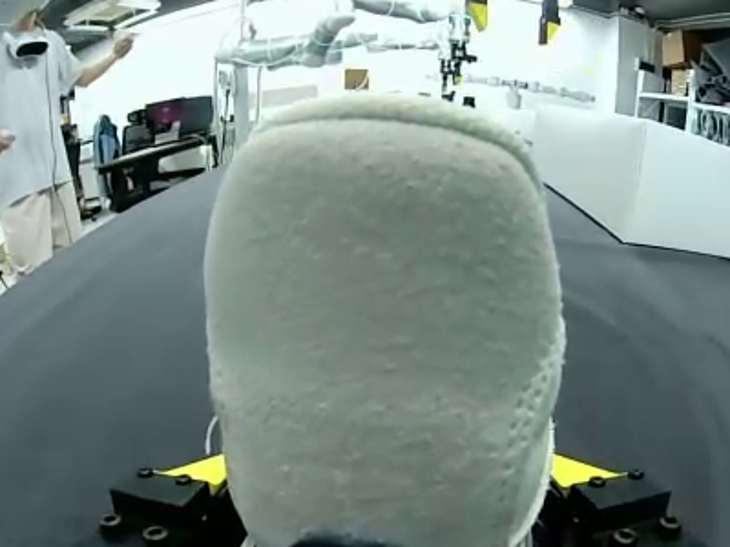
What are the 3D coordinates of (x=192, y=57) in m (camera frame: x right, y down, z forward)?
(-2.203, -2.779, 3.951)

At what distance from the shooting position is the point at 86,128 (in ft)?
13.393

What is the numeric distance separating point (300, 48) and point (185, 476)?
1872 mm

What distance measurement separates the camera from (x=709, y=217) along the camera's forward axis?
0.315 meters

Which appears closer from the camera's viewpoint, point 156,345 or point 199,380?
point 199,380

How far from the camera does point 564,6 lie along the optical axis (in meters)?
3.391

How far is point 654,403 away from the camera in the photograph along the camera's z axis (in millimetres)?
145

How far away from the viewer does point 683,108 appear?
3020 mm

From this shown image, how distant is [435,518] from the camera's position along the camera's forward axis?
0.053m

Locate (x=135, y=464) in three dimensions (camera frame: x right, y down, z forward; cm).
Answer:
(-9.8, 7.6, 12.4)

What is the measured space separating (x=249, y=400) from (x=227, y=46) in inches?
81.31

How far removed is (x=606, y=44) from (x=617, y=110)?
89.4cm

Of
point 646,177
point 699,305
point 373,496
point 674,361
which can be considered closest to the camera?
point 373,496

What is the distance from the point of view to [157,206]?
1.691 ft

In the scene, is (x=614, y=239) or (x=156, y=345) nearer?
(x=156, y=345)

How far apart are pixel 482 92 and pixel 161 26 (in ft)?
13.515

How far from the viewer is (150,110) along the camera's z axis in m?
4.107

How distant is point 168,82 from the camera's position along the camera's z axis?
4.050 m

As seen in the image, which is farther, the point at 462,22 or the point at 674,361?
the point at 462,22

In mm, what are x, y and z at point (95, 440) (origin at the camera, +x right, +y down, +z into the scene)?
(-127, 72, 133)

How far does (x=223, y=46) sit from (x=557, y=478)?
211.3cm

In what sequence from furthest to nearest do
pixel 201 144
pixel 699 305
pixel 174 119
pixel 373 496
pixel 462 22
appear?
pixel 174 119 → pixel 201 144 → pixel 462 22 → pixel 699 305 → pixel 373 496

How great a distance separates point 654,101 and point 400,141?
5.338 metres
